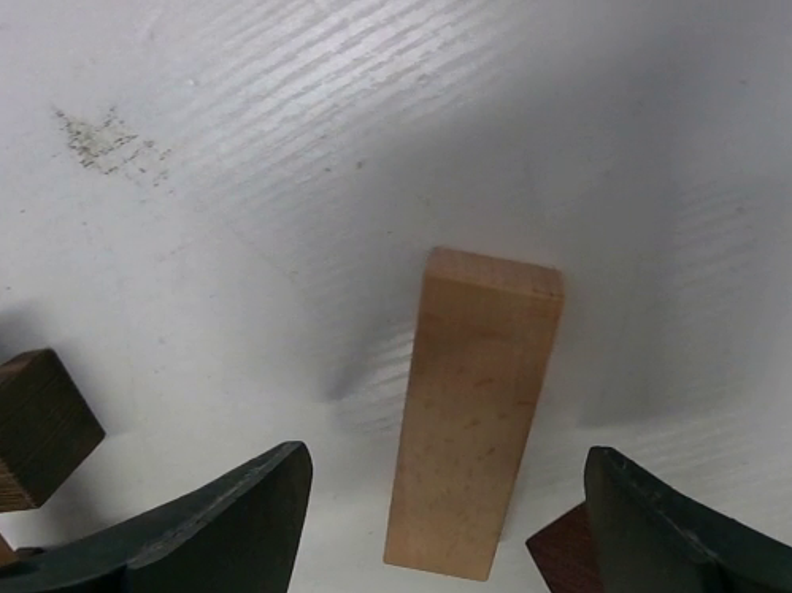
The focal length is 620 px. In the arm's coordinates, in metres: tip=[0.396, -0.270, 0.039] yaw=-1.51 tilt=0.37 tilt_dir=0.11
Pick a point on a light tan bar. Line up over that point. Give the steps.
Light tan bar: pixel (473, 413)
Spot straight below the gripper: (447, 455)
Gap right in the picture ≈ 0.007 m
Gap up in the picture ≈ 0.013 m
Picture right, in the arm's axes = (cos(yaw), sin(yaw)) = (cos(-1.51), sin(-1.51)) = (0.061, -0.998)
Picture up, in the arm's axes = (-sin(yaw), cos(yaw)) = (0.998, 0.061)
Move = gap right · picture right + gap up · picture up = 0.007 · (0.061, -0.998) + 0.013 · (0.998, 0.061) = (0.013, -0.006) m
Goal = tip + move = (0.396, -0.270) + (0.013, -0.006) = (0.409, -0.276) m
Distance to move = √(0.013² + (-0.006)²) = 0.014 m
Lined up before the move (within 0.02 m)? 0.014 < 0.02, so yes
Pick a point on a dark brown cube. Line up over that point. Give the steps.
Dark brown cube: pixel (32, 425)
Spot straight below the gripper: (447, 455)
Gap right in the picture ≈ -0.102 m
Gap up in the picture ≈ 0.005 m
Picture right, in the arm's axes = (cos(yaw), sin(yaw)) = (cos(-1.51), sin(-1.51)) = (0.061, -0.998)
Picture up, in the arm's axes = (-sin(yaw), cos(yaw)) = (0.998, 0.061)
Move = gap right · picture right + gap up · picture up = -0.102 · (0.061, -0.998) + 0.005 · (0.998, 0.061) = (-0.001, 0.102) m
Goal = tip + move = (0.396, -0.270) + (-0.001, 0.102) = (0.395, -0.168) m
Distance to move = √((-0.001)² + 0.102²) = 0.102 m
Lined up before the move (within 0.02 m)? 0.102 ≥ 0.02, so no
